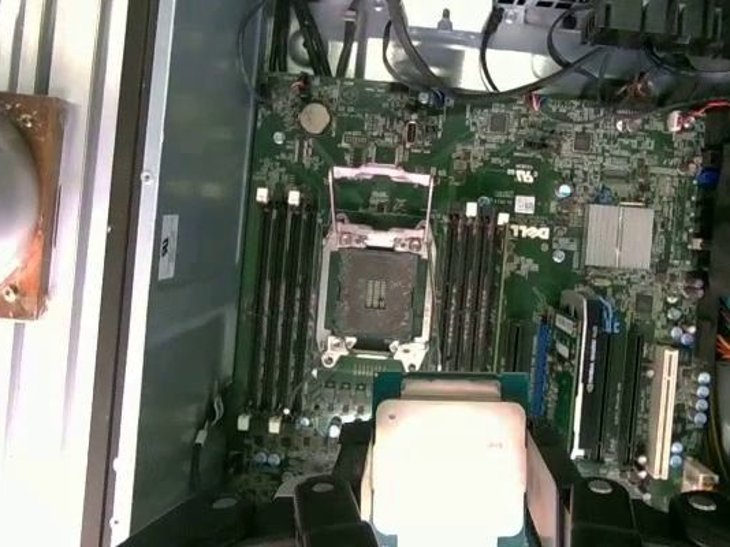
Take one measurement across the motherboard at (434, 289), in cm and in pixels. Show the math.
Physical size ≈ 30.8 cm
Opposite edges: (242, 285), (698, 296)
Size in pixels = √((698 − 242)² + (296 − 285)²) = 456 px
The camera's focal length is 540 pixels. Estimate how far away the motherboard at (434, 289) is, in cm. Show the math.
Depth = focal length × physical size / size in pixels = 540 × 30.8 / 456 = 36.5 cm
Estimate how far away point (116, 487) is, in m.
0.214
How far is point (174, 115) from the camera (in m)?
0.227
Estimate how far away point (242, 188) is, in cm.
35.5
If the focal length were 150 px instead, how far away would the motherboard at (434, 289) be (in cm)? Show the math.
Depth = focal length × physical size / size in pixels = 150 × 30.8 / 456 = 10.1 cm
